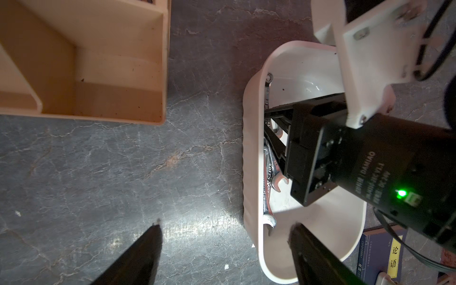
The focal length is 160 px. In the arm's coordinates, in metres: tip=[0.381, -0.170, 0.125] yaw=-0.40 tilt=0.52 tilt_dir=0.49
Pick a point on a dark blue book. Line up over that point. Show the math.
Dark blue book: pixel (380, 249)
Going straight down, the gripper lands at: (195, 178)
Error right in the image ≈ 0.381 m
Error up in the image ≈ -0.182 m
Image right, in the arm's axes = (cos(yaw), sin(yaw)) = (cos(-0.40), sin(-0.40)) = (0.921, -0.389)
Image up, in the arm's axes = (-sin(yaw), cos(yaw)) = (0.389, 0.921)
Move = error right · image right + error up · image up = 0.381 · (0.921, -0.389) + (-0.182) · (0.389, 0.921) = (0.280, -0.316) m
Target = tip + move = (0.381, -0.170) + (0.280, -0.316) = (0.661, -0.486) m
Distance to move = √(0.280² + (-0.316)²) = 0.422 m
Lined up before moving (within 0.02 m)? 0.422 ≥ 0.02, so no
